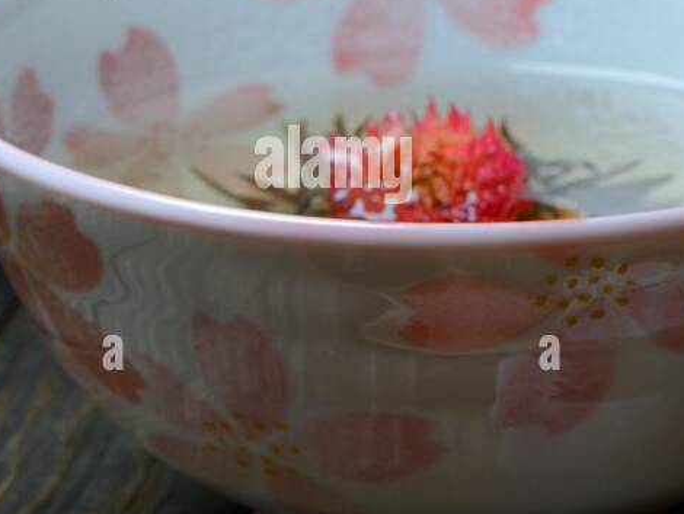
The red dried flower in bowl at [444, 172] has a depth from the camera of 426 millimeters.
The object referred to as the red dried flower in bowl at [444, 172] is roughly 23 millimeters long.
